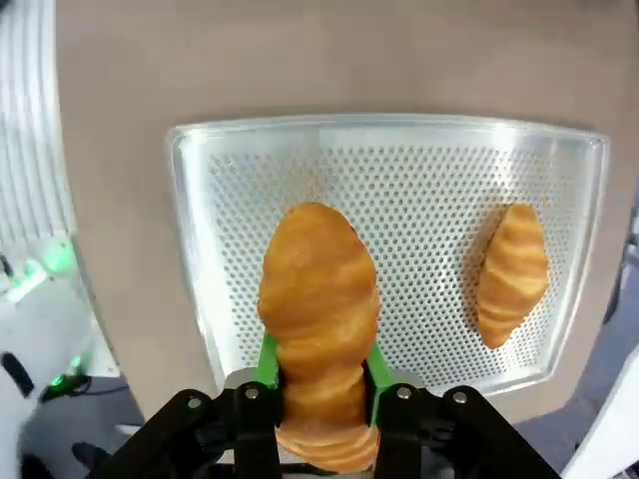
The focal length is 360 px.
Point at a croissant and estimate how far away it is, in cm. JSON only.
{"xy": [318, 304], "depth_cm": 11.1}
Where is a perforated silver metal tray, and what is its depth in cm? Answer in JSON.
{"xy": [424, 185], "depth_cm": 28.9}
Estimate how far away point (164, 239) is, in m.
0.291
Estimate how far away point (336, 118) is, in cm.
26.1
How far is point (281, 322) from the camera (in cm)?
11.4
